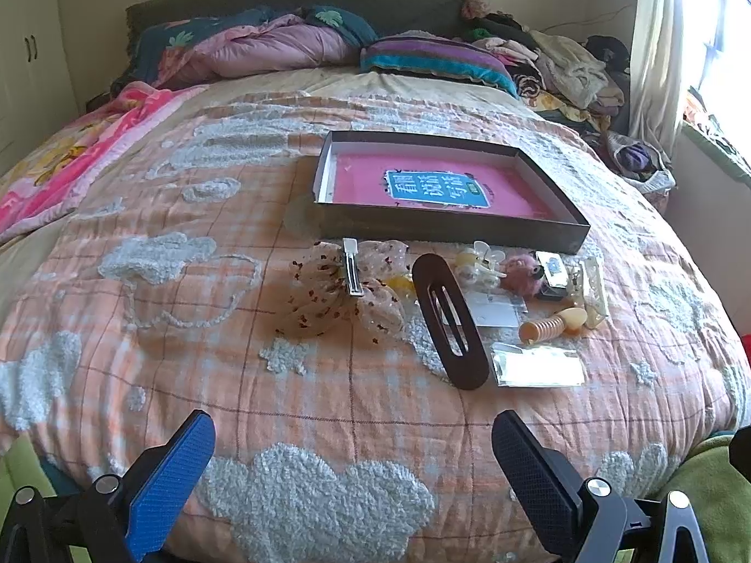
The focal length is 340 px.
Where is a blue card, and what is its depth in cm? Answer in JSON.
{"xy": [419, 186], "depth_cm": 38.7}
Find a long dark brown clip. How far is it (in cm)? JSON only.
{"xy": [440, 297], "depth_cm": 24.7}
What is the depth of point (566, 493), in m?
0.062
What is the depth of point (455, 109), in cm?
67.2
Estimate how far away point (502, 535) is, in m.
0.186
